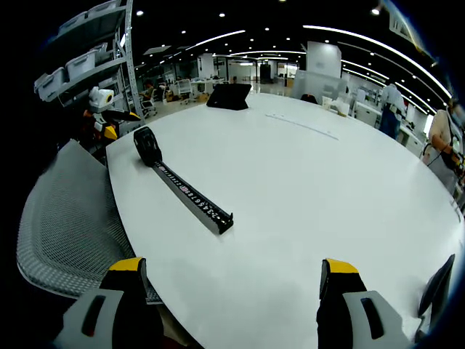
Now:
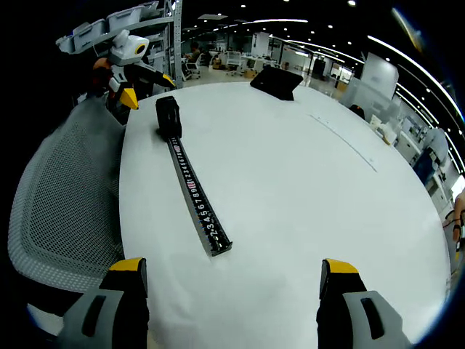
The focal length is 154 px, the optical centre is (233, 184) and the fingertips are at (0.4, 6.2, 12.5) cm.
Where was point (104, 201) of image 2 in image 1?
[105, 221]
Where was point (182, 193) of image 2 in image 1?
[178, 198]
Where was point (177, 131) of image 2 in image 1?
[157, 156]
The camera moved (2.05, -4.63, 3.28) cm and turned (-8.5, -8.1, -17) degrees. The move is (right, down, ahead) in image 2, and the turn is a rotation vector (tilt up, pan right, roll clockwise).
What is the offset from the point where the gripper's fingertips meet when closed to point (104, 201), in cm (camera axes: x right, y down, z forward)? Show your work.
In image 1: (105, 221)
Lens distortion: noticeable, but triangulation still works here
With the camera's turn undone = (105, 221) rotated by (8.5, 8.1, 17) degrees = (137, 164)
Shift in y = 164 − 201 = -37 px
Pixels from centre = 164 − 184 = -20 px
Depth = (focal length × move down − pixels from centre × move ahead) / shift = (154 × (-4.63) − (-20) × 3.28) / (-37) = (-713.02 − (-65.6)) / (-37) = -647.42 / (-37) = 17.5 cm
Right of the camera ≈ -20.1 cm
Down from the camera ≈ 2.6 cm
Offset = (right, down, depth) − fingertips = (-20.1, 2.6, 17.5) − (0.4, 6.2, 12.5) = (-20.5, -3.6, 5.0) cm
Between the fingers? no
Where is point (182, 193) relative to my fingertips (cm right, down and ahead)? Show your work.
In image 1: (178, 198)
Lens distortion: small
With the camera's turn undone = (178, 198) rotated by (8.5, 8.1, 17) degrees = (203, 162)
Shift in y = 162 − 193 = -31 px
Pixels from centre = 162 − 184 = -22 px
Depth = (focal length × move down − pixels from centre × move ahead) / shift = (154 × (-4.63) − (-22) × 3.28) / (-31) = (-713.02 − (-72.16)) / (-31) = -640.86 / (-31) = 20.7 cm
Right of the camera ≈ -7.1 cm
Down from the camera ≈ 1.2 cm
Offset = (right, down, depth) − fingertips = (-7.1, 1.2, 20.7) − (0.4, 6.2, 12.5) = (-7.5, -5.0, 8.2) cm
Between the fingers? no
